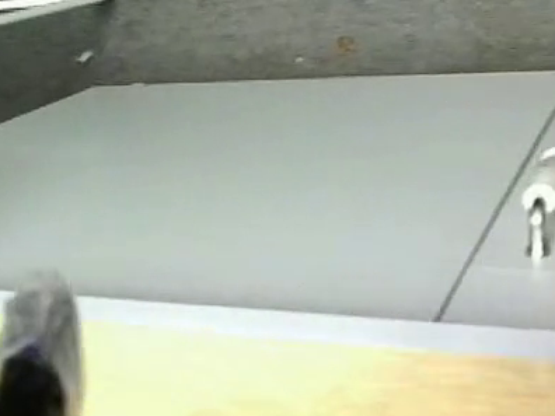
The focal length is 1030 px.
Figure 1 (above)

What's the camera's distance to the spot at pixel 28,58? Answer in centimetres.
Depth: 148.4 cm.

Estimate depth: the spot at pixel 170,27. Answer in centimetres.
Looks like 138.1 cm.

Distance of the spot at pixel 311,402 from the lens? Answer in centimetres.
Somewhere near 48.8 cm.

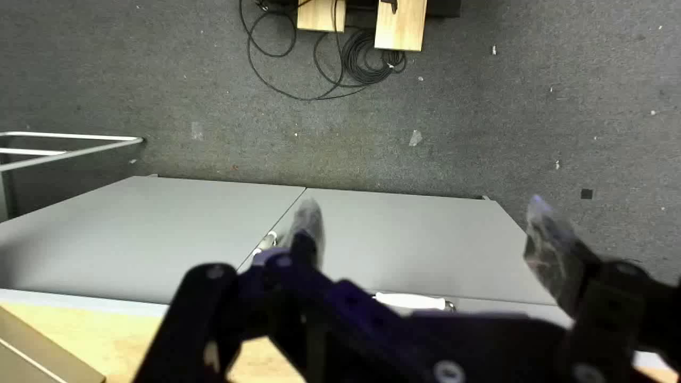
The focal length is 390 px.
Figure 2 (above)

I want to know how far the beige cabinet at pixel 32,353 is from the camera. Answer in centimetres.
I'd estimate 54.8 cm.

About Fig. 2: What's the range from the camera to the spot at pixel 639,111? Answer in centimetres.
It's 112.3 cm away.

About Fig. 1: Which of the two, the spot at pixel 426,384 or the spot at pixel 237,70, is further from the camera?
I think the spot at pixel 237,70.

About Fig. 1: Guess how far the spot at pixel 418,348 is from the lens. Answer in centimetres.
Roughly 45.8 cm.

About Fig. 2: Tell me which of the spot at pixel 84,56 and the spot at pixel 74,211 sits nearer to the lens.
The spot at pixel 74,211 is nearer the lens.

